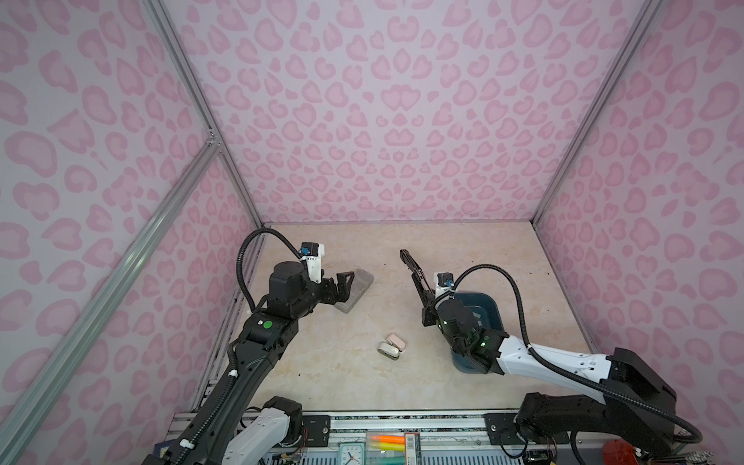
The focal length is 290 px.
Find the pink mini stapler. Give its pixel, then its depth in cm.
(395, 340), 87.7 cm
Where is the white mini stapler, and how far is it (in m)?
(386, 349), 0.860 m
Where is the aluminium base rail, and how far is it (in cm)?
(481, 437), 74.0 cm
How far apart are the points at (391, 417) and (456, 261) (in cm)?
58.1
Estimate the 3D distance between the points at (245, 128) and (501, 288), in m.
1.030
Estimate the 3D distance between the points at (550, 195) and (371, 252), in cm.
73.8
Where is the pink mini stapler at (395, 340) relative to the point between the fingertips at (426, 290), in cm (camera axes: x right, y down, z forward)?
-8.8, 15.8, 5.5
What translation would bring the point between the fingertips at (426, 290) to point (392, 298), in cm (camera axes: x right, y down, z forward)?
-9.0, 5.2, 18.2
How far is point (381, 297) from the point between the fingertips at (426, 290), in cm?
23.4
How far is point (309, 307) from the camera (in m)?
0.619
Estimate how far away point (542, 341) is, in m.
0.902
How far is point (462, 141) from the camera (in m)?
0.993
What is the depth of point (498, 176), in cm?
110.8
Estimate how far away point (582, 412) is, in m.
0.529
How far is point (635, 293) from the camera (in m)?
0.802
